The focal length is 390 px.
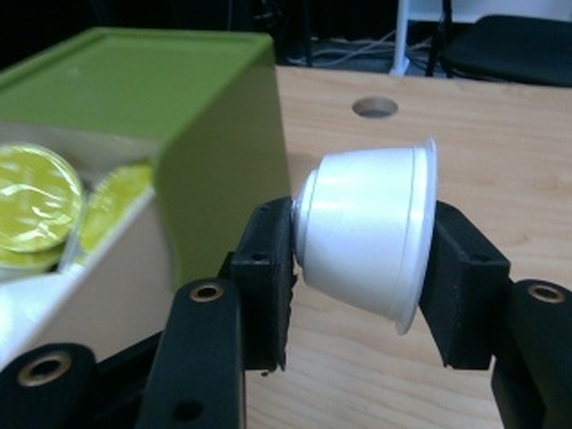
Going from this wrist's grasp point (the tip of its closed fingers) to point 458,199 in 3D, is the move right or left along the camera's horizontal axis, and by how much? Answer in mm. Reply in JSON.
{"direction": "right", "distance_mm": 119}

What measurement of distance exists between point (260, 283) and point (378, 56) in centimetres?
214.4

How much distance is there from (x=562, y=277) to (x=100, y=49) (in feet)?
1.092

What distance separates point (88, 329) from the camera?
136mm

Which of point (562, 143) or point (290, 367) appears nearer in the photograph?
point (290, 367)

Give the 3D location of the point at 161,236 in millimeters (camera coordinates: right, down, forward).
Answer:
(-51, 9, 166)

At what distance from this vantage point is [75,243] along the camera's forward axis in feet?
0.614

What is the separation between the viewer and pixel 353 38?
210.1cm

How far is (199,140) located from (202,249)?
0.177ft

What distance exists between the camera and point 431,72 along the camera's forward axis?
3.241 feet

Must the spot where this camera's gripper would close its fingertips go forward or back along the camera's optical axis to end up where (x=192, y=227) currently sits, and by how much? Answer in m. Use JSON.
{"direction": "forward", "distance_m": 0.073}

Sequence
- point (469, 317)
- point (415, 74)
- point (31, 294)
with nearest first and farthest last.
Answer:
point (469, 317), point (31, 294), point (415, 74)

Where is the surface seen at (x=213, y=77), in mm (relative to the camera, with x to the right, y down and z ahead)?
(-36, -70, 201)

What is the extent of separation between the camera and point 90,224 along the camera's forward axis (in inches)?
7.29

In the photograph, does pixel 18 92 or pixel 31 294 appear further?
pixel 18 92

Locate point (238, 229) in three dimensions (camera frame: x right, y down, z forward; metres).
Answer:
(-0.027, 0.009, 0.233)

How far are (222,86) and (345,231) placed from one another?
0.132 m

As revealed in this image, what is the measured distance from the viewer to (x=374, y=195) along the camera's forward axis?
86 millimetres

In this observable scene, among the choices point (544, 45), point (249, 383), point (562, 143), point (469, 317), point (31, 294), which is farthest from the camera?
point (544, 45)

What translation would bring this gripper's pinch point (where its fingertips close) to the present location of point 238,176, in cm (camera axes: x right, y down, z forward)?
(-4.3, -2.8, 11.1)

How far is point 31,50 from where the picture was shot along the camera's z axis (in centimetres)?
125.5

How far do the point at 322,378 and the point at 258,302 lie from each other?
158 mm

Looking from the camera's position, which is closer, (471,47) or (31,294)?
(31,294)

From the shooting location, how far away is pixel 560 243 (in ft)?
0.834

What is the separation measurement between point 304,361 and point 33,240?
15.3 centimetres

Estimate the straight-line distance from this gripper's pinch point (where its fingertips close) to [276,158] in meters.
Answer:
0.172

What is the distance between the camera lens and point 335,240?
8.6 cm
